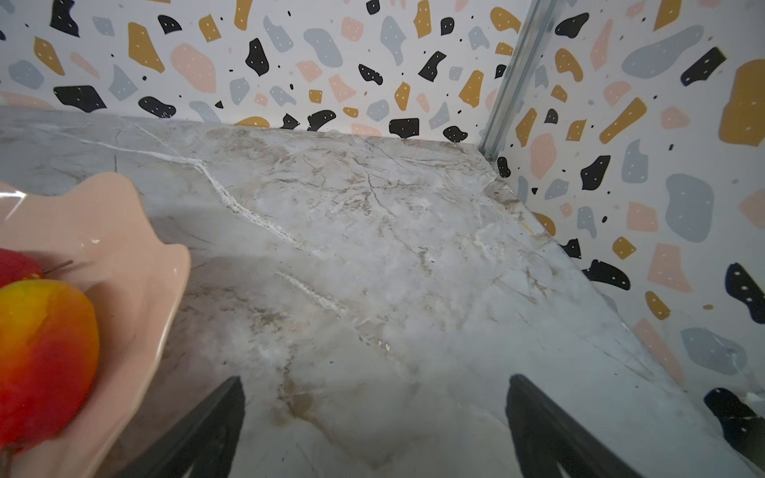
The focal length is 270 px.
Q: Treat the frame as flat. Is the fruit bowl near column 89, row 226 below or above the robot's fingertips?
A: Above.
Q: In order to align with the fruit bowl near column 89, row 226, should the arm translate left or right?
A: Left.
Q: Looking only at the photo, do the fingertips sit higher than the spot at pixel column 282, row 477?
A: Yes.
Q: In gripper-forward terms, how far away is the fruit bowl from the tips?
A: 97 mm.
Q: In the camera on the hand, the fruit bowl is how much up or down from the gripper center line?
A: Up by 15 mm.
